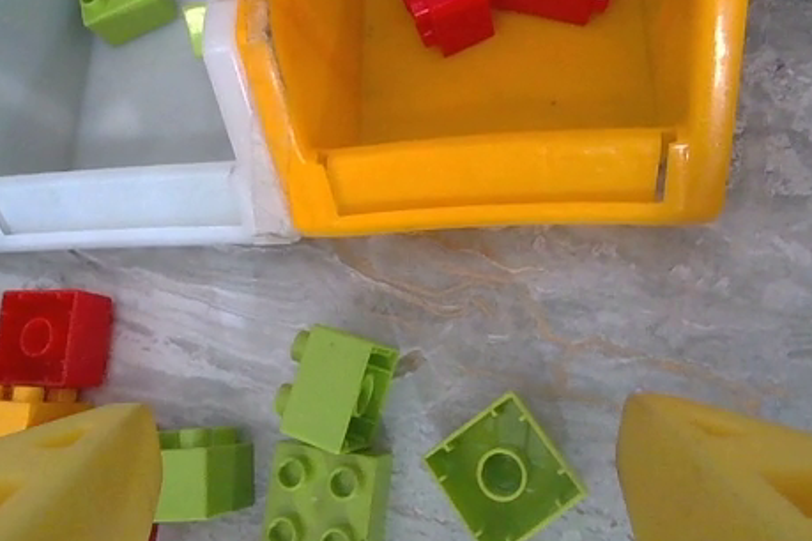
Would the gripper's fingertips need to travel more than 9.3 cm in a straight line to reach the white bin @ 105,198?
Yep
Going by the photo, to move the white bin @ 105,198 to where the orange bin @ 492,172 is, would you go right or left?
right
